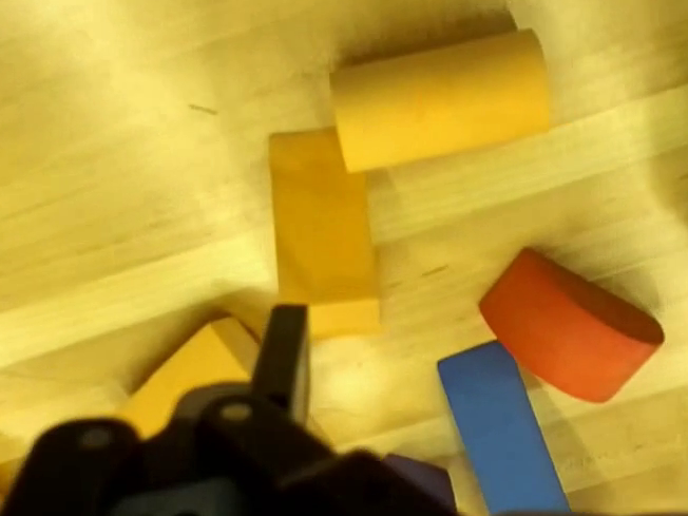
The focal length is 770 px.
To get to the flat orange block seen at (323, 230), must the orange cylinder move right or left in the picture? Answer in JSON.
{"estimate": "left"}
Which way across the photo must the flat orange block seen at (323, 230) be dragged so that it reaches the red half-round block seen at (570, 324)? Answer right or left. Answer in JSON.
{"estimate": "right"}
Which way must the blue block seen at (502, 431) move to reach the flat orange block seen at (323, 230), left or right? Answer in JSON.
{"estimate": "left"}
